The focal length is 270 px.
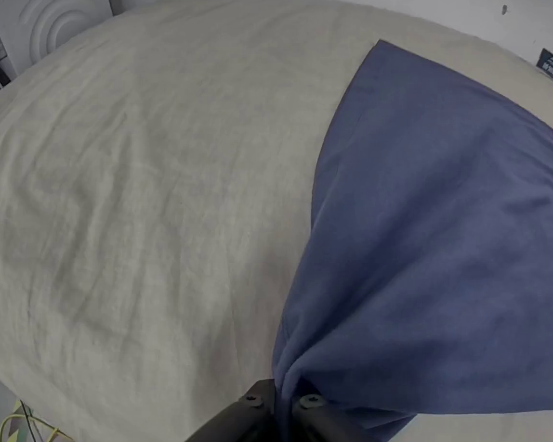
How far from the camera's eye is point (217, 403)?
0.322ft

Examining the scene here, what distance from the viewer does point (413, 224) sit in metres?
0.16

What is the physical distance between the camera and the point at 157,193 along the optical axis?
0.17 meters

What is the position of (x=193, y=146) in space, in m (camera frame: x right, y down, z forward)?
(-0.061, -0.056, 0.195)

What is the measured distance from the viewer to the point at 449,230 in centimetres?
15.6

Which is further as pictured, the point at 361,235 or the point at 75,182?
the point at 75,182

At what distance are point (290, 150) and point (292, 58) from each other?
0.596ft

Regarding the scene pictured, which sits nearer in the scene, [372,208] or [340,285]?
[340,285]

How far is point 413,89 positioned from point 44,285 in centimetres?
37.2

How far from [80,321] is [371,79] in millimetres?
329

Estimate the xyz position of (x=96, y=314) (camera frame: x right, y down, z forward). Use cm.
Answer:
(-9.7, 4.6, 11.9)

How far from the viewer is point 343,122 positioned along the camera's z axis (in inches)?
8.39

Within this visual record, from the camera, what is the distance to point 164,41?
37.4 centimetres

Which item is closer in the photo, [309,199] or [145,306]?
[145,306]

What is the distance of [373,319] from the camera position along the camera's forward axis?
12.2 cm

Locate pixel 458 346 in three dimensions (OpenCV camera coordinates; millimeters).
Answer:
(101, 65, 117)

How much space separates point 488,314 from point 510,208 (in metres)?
0.10

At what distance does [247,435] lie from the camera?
6.1cm

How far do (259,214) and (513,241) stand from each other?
18.2 centimetres

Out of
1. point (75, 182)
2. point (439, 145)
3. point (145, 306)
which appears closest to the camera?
point (145, 306)

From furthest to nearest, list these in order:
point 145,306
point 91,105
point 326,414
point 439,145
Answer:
point 91,105 → point 439,145 → point 145,306 → point 326,414

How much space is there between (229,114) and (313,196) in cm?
11.3

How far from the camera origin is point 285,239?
14.5 centimetres
